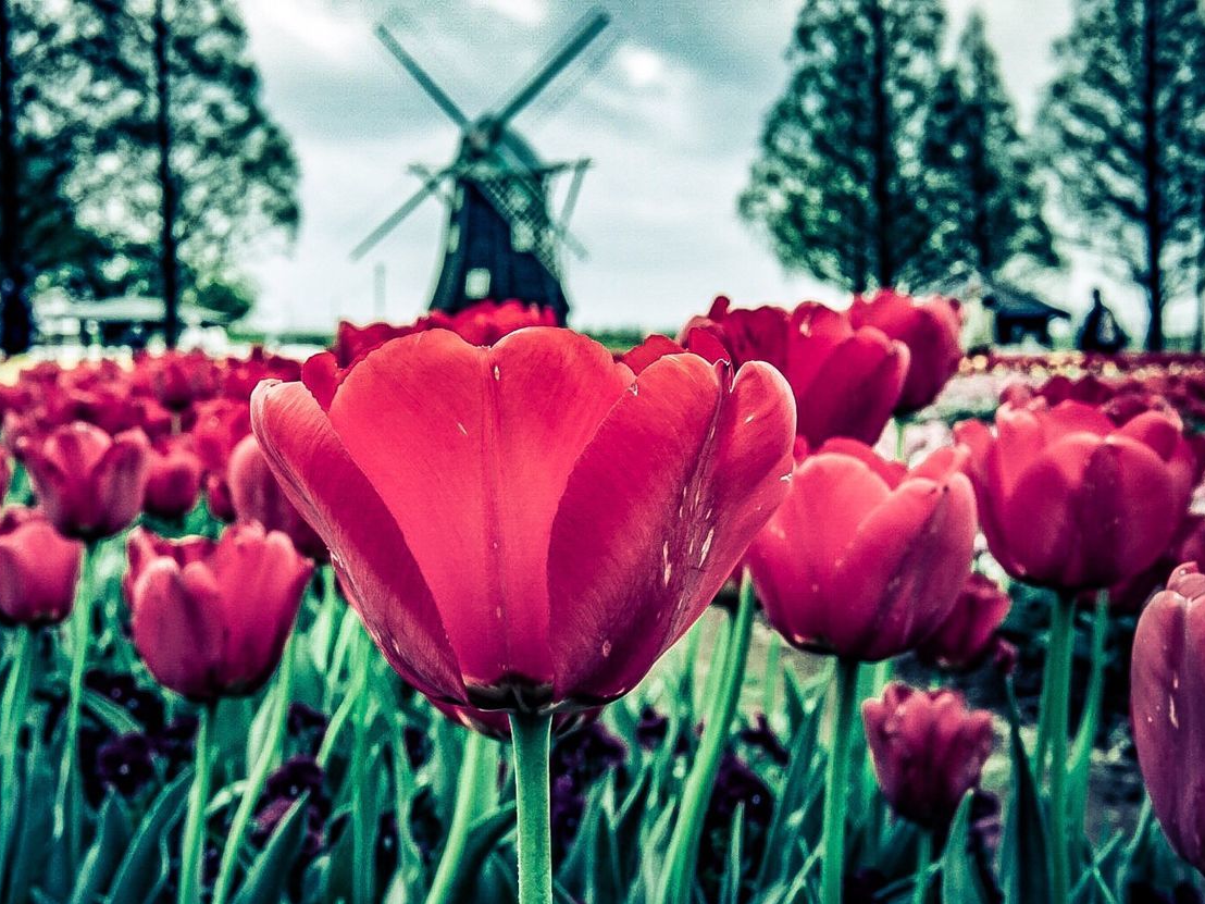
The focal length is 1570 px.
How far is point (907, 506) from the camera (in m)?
0.594
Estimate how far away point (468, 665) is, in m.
0.568
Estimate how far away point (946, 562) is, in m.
0.596
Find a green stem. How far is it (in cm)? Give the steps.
Position in the image: (74, 719)
Edges: (71, 871), (90, 543)
Size in the image = √((90 − 71)² + (871 − 543)²) = 329 px
Actual size ≈ 14.0 cm
Distance from the camera = focal length × actual size ÷ size in the image = 1570 × 14.0 ÷ 329 = 66.8 cm
